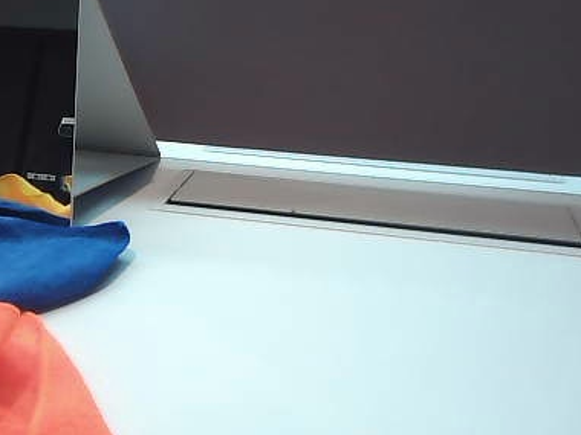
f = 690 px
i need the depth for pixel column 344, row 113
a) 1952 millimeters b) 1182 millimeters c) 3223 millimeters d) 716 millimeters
d
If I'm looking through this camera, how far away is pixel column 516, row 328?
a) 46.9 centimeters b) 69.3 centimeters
a
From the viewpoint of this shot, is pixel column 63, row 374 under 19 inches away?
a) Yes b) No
a
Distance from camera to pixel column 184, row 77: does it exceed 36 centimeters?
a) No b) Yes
b
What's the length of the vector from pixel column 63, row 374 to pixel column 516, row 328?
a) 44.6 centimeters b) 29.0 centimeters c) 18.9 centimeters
b
